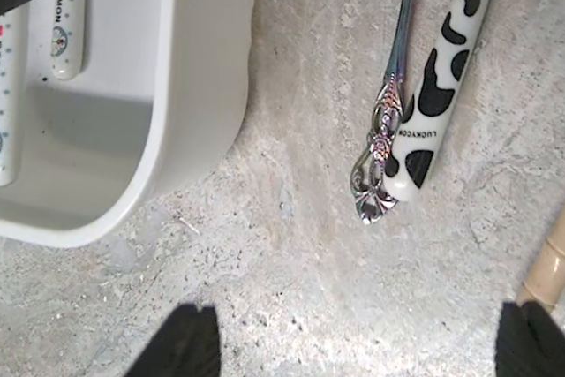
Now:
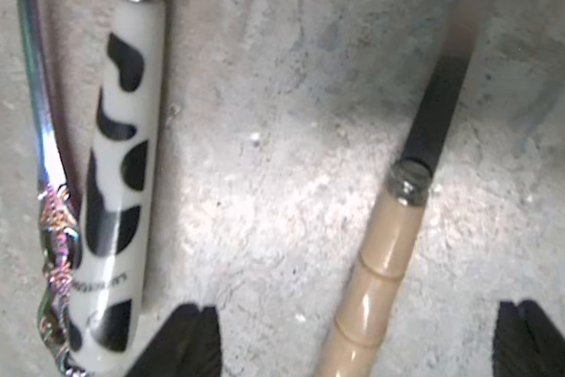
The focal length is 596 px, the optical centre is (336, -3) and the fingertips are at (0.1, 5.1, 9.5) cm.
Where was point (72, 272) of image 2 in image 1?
[391, 135]
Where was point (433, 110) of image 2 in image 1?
out of view
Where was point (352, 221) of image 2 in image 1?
out of view
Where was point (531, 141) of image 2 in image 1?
out of view
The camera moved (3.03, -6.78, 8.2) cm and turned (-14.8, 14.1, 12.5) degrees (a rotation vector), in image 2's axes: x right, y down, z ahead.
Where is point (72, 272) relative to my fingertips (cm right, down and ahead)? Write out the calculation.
Same point in image 1: (391, 135)
Lens distortion: small
Without the rotation = (391, 135) rotated by (14.8, -14.1, -12.5) degrees = (256, -20)
Shift in y = -20 - 272 = -292 px
Pixels from centre = -20 - (-3) = -17 px
Depth = (focal length * move down - pixels from centre * move ahead) / shift = (596 * (-6.78) - (-17) * 8.2) / (-292) = (-4040.88 - (-139.4)) / (-292) = -3901.48 / (-292) = 13.4 cm
Right of the camera ~ -6.0 cm
Down from the camera ~ 5.8 cm
From the fingertips = (right, down, depth) - fingertips = (-6.0, 5.8, 13.4) - (0.1, 5.1, 9.5) = (-6.1, 0.7, 3.9) cm
Is that point where the fingertips would close? no
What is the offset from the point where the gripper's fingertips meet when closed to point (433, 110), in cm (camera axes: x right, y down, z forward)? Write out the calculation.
Same point in image 1: out of view, so can't triangulate
Estimated depth ~ 11.5 cm
Right of the camera ~ 1.9 cm
Down from the camera ~ 2.0 cm
From the fingertips = (right, down, depth) - fingertips = (1.9, 2.0, 11.5) - (0.1, 5.1, 9.5) = (1.8, -3.1, 2.0) cm
Is that point where the fingertips would close? no
